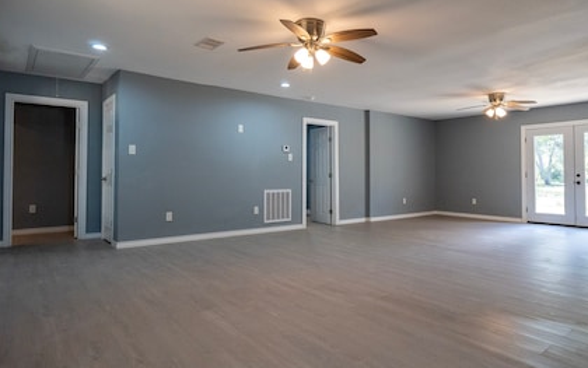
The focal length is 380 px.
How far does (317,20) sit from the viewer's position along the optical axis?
321 centimetres

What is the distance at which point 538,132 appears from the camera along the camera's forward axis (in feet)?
24.5

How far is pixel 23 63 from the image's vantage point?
5137mm

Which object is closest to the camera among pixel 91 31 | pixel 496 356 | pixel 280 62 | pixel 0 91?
pixel 496 356

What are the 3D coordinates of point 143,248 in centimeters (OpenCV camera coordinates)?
(-198, 85, 535)

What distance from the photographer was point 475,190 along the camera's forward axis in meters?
8.60

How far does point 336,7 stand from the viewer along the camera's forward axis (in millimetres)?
3022

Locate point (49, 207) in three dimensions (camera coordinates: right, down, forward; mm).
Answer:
(-4196, 395, 7053)

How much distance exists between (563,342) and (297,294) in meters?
1.95

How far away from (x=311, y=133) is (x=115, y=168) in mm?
4108

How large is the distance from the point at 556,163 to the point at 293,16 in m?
6.70

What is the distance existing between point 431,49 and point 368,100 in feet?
9.84

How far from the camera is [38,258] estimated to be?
15.9 ft

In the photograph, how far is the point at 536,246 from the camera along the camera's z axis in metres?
5.17

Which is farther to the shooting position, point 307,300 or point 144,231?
point 144,231

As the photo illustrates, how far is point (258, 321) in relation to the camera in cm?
279

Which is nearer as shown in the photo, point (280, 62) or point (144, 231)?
point (280, 62)

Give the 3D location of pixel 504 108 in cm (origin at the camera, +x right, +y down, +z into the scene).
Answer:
(383, -137, 657)

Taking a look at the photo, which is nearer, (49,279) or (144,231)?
(49,279)

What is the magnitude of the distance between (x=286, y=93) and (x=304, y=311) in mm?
4375

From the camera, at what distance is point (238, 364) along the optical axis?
7.18 feet

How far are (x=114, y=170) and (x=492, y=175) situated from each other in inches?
293

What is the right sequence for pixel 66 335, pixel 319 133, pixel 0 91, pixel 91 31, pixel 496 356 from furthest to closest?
pixel 319 133 → pixel 0 91 → pixel 91 31 → pixel 66 335 → pixel 496 356
